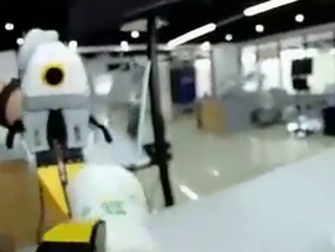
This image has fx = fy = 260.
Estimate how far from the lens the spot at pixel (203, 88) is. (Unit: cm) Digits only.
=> 617.4
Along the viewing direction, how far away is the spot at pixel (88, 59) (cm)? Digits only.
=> 632.9
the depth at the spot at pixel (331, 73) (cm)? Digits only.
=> 506.3
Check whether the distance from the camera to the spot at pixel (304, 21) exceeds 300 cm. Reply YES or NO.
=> YES
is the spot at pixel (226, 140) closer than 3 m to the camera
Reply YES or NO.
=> NO
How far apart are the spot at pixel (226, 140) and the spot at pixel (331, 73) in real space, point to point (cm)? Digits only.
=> 291.2
